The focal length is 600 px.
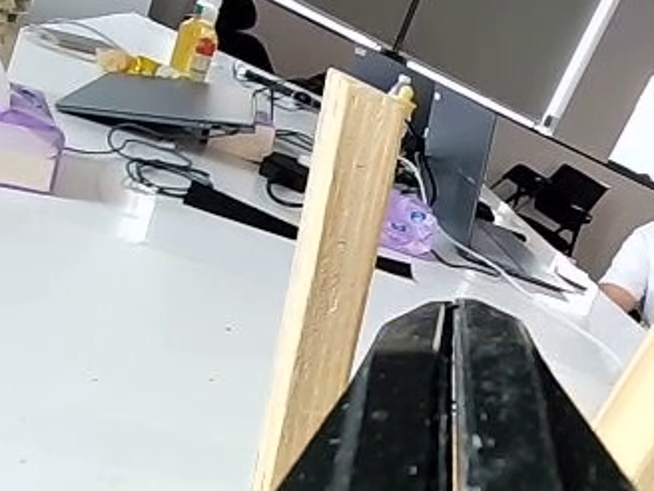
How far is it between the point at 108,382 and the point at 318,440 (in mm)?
347

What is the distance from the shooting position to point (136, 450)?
340mm

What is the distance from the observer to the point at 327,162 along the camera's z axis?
0.531ft

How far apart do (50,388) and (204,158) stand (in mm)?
567

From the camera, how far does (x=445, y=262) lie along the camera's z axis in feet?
2.94

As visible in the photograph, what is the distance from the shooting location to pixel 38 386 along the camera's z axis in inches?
14.29

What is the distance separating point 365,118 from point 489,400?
10.7 centimetres

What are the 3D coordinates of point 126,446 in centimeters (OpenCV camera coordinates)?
(-10.4, 10.7, 34.1)

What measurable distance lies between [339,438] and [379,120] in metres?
0.11

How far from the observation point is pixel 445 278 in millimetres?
832

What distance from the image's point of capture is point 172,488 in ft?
1.06

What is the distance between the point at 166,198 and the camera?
708 millimetres

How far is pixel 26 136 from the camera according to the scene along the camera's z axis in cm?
57.3

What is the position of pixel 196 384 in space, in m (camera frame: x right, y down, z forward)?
(-0.083, 0.091, 0.412)

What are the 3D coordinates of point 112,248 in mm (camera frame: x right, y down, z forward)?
(-174, 4, 547)

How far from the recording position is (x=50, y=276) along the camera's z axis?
18.70 inches
